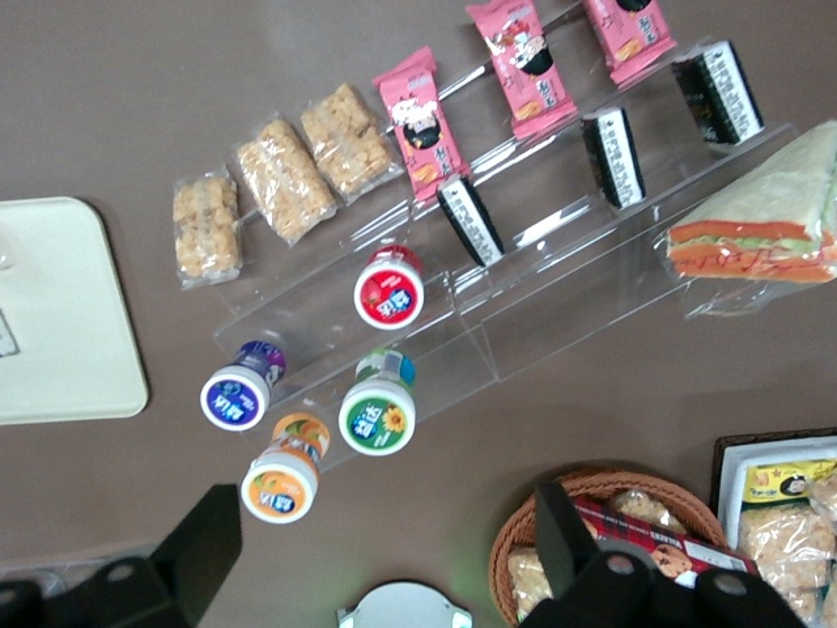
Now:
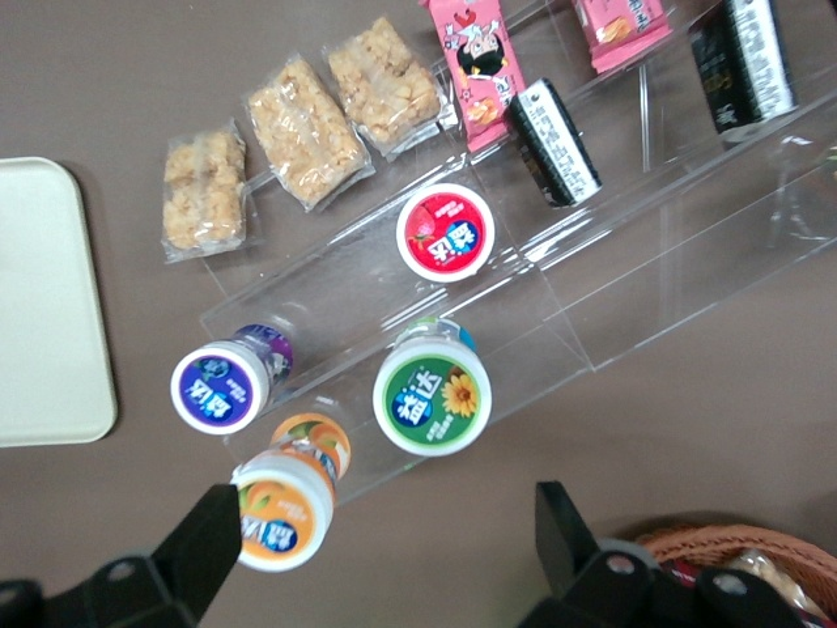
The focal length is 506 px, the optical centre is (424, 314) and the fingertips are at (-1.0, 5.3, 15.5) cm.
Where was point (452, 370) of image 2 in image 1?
[388, 405]
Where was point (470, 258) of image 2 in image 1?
[406, 314]
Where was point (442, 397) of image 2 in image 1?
[383, 421]
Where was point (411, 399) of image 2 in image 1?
[363, 422]
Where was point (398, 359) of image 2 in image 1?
[353, 398]
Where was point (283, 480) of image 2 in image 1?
[283, 470]
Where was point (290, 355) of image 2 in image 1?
[283, 361]
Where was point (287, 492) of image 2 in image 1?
[286, 477]
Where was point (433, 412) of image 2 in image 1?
[377, 430]
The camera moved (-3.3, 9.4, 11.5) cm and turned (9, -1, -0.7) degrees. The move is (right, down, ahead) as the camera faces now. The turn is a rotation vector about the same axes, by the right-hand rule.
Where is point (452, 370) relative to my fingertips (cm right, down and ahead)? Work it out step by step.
Match in image 1: (388, 405)
Lens distortion: small
Without the rotation = (388, 405) rotated by (-9, 1, 0.7) degrees = (394, 490)
Disparity in y = 490 - 370 = 120 px
Pixels from centre = 490 - 314 = 176 px
Depth = (focal length * move down - pixels from centre * move ahead) / disparity = (506 * 9.4 - 176 * 11.5) / 120 = (4756.4 - 2024) / 120 = 2732.4 / 120 = 22.8 cm
Right of the camera = (x - centre x) * depth / focal length = (452 - 424) * 22.8 / 506 = 1.3 cm
Down from the camera = (y - centre y) * depth / focal length = (370 - 314) * 22.8 / 506 = 2.5 cm
Offset = (right, down, depth) - fingertips = (1.3, 2.5, 22.8) - (-1.0, 5.3, 15.5) = (2.3, -2.8, 7.3) cm
Between the fingers? no
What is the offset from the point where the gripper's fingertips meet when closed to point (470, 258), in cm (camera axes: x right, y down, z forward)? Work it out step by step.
Match in image 1: (406, 314)
Lens distortion: small
Without the rotation = (406, 314) rotated by (-9, 1, 0.7) degrees = (414, 394)
Disparity in y = 394 - 258 = 136 px
Pixels from centre = 394 - 314 = 80 px
Depth = (focal length * move down - pixels from centre * move ahead) / disparity = (506 * 9.4 - 80 * 11.5) / 136 = (4756.4 - 920) / 136 = 3836.4 / 136 = 28.2 cm
Right of the camera = (x - centre x) * depth / focal length = (470 - 424) * 28.2 / 506 = 2.6 cm
Down from the camera = (y - centre y) * depth / focal length = (258 - 314) * 28.2 / 506 = -3.1 cm
Offset = (right, down, depth) - fingertips = (2.6, -3.1, 28.2) - (-1.0, 5.3, 15.5) = (3.6, -8.4, 12.7) cm
Between the fingers? no
